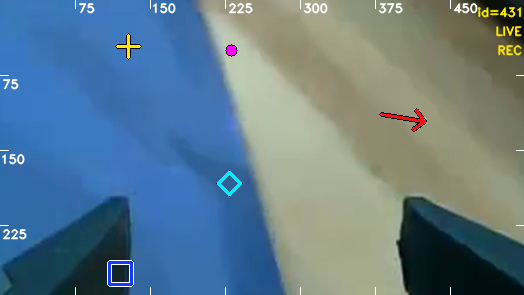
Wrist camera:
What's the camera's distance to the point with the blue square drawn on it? 0.094 meters
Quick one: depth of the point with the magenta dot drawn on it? 0.180 meters
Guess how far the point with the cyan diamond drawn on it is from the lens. 0.176 meters
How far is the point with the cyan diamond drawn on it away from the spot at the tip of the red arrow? 0.062 meters
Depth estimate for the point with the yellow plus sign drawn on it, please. 0.183 meters
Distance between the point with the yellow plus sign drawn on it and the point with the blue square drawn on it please 0.107 meters
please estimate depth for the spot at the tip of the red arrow 0.172 meters
